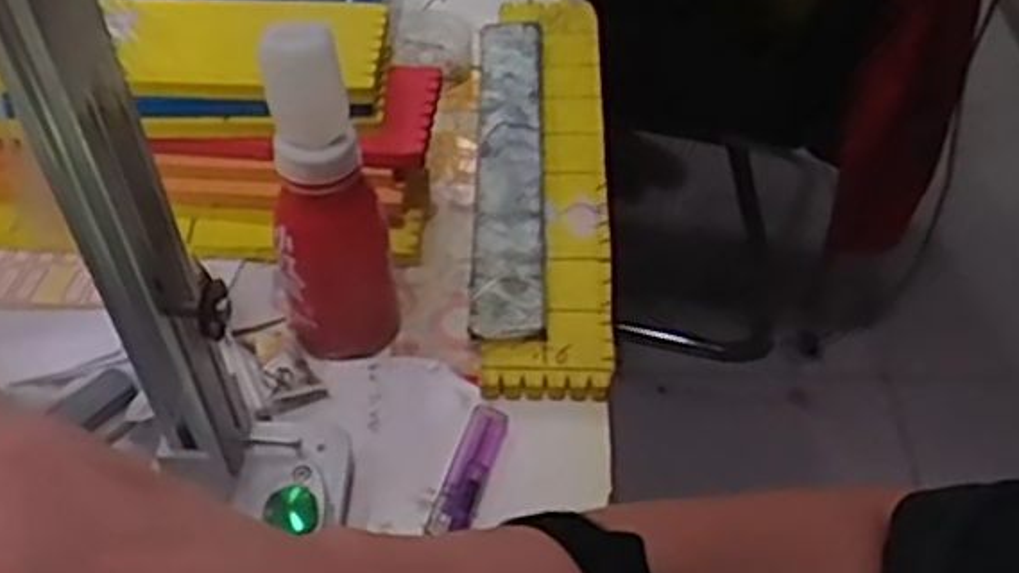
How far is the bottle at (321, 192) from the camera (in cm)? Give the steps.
Edges: (294, 23), (347, 361)
Real size ≈ 16.6 cm
Size in pixels = √((347 - 294)² + (361 - 23)²) = 342 px
Focal length ≈ 1060 px
Depth = focal length × real size / size in pixels = 1060 × 16.6 / 342 = 51.5 cm
